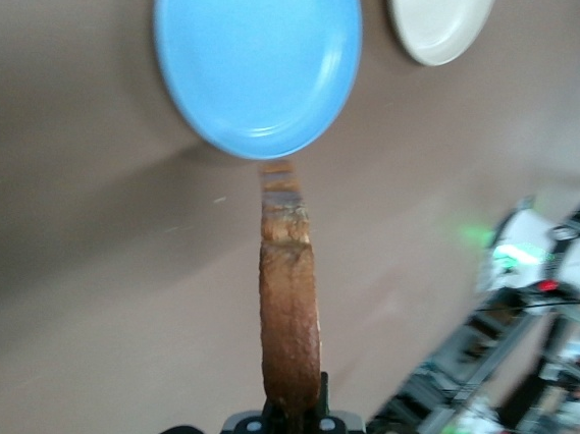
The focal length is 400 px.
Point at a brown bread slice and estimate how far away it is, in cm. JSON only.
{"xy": [288, 303], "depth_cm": 12.3}
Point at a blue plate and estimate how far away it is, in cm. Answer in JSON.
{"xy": [258, 66], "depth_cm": 35.1}
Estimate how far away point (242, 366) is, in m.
0.521
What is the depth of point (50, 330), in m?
0.344
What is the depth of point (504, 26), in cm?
57.3
